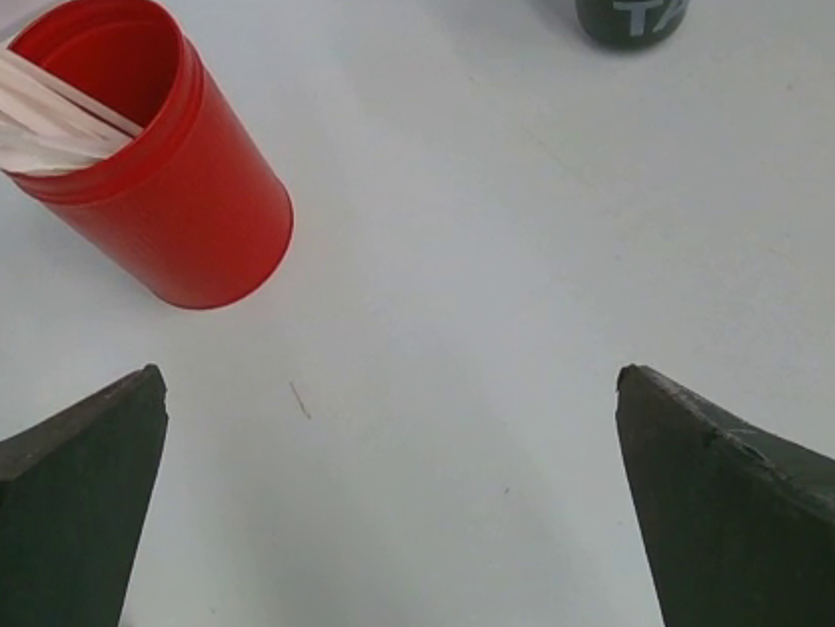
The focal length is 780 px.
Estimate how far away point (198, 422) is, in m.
0.450
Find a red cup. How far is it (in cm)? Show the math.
Pixel: (186, 208)
Edge pixels: (41, 19), (226, 304)
Apparent size = sqrt((226 - 41)^2 + (304 - 19)^2) = 340 px
Real size ≈ 18.0 cm
Distance = focal length * real size / apparent size = 780 * 18.0 / 340 = 41.3 cm
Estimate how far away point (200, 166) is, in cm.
37.4
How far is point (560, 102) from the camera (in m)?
0.480
